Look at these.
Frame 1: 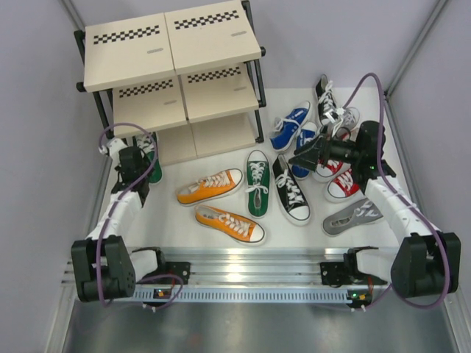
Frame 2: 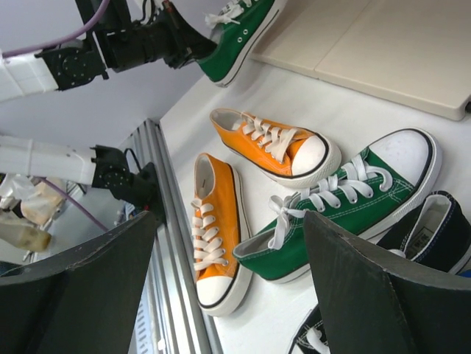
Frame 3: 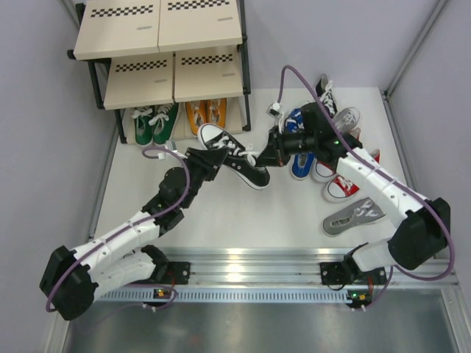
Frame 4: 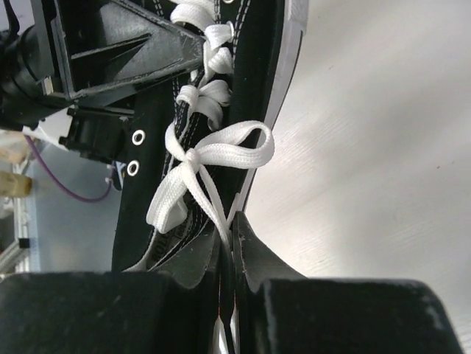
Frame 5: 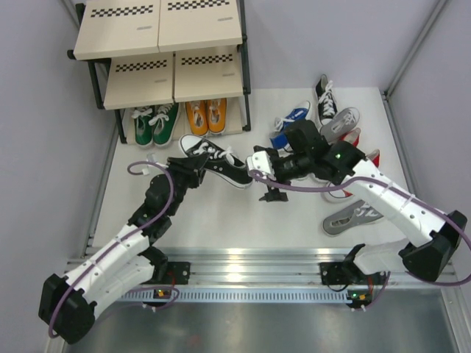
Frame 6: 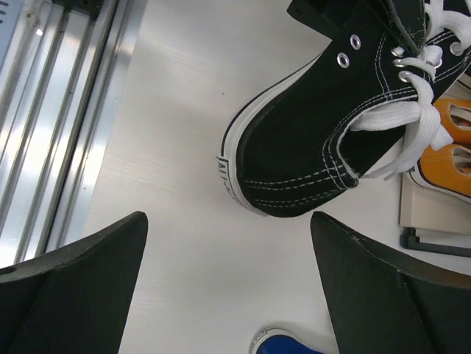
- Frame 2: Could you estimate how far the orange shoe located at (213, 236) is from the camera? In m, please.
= 0.414
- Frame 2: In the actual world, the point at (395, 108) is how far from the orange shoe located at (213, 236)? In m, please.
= 0.304
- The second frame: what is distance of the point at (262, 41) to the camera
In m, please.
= 0.615
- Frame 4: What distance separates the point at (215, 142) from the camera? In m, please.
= 0.125
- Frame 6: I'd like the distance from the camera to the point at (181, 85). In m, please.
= 0.388
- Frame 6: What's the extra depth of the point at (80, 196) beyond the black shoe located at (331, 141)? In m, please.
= 0.195
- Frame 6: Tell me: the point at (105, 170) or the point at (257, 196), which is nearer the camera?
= point at (257, 196)
